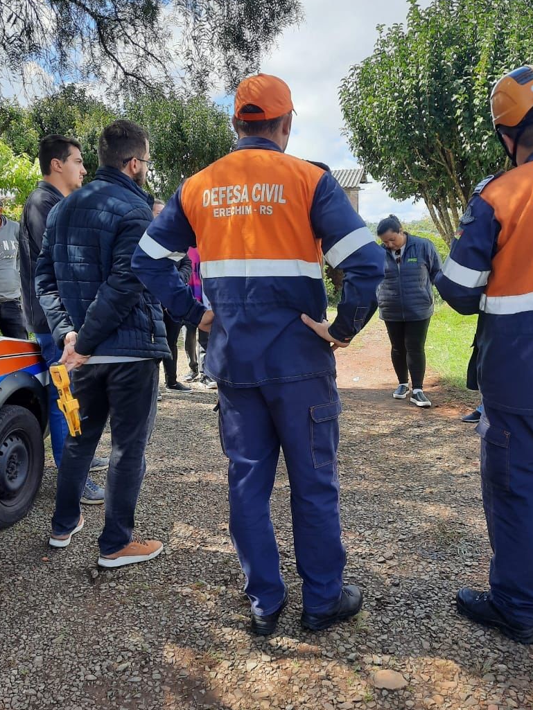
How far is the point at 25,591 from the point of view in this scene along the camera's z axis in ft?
9.84

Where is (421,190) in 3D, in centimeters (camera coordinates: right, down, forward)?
(471, -500, 1793)

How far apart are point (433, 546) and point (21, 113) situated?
7443mm

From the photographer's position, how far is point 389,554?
327cm

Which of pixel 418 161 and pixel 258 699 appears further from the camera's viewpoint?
pixel 418 161

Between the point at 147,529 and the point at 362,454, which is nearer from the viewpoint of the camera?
the point at 147,529

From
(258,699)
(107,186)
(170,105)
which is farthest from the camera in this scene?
(170,105)

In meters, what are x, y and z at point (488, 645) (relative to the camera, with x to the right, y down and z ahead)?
(0.92, 1.20, 2.45)

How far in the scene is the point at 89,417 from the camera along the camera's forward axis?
3.10 meters

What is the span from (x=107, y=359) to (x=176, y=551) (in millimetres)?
1195

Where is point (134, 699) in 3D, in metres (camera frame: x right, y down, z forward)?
(-0.50, 1.29, 2.26)

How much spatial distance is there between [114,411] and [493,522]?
1.84 meters

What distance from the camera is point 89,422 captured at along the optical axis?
3103mm

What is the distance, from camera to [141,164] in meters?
3.11

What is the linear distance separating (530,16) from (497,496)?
14.9 metres

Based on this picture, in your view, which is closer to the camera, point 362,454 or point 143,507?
point 143,507

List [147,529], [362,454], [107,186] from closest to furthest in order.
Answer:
[107,186], [147,529], [362,454]

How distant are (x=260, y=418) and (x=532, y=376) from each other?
1091 mm

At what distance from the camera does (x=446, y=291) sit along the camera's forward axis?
8.03 ft

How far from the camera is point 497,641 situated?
248cm

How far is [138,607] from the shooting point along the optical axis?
284 centimetres

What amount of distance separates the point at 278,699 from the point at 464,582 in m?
1.20

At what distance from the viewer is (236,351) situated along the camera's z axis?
2.41 m
